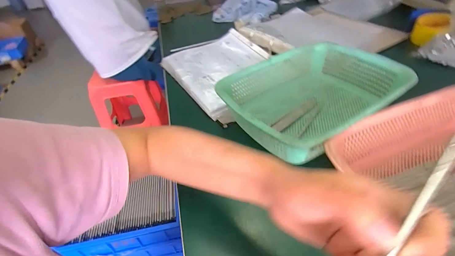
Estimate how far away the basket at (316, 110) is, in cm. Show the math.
Edges: (268, 151), (395, 60)
Physical size: about 28.7 cm
Size in the image = sqrt((395 - 268)^2 + (151 - 60)^2) = 156 px
Focal length: about 240 px
Distance from the camera = focal length * physical size / size in the image = 240 * 28.7 / 156 = 44.2 cm
